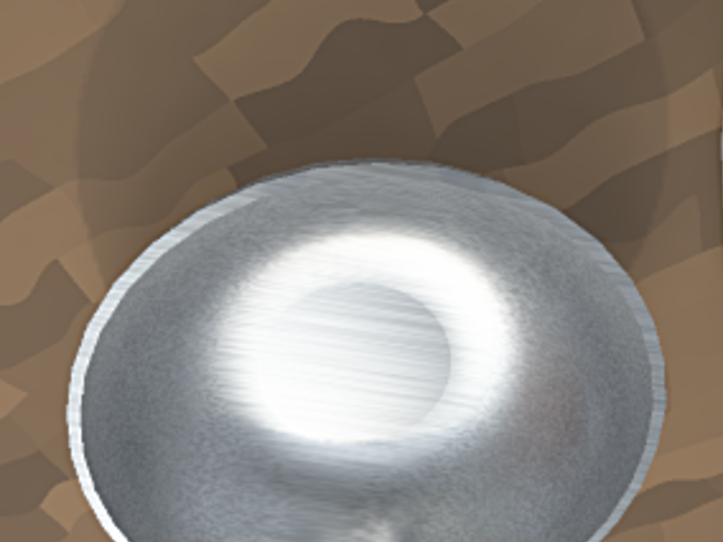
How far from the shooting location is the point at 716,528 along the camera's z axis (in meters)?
0.25

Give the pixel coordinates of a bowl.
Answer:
(365, 395)

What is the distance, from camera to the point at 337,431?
212 mm

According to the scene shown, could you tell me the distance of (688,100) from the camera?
18.2cm

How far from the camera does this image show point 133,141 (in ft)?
0.57
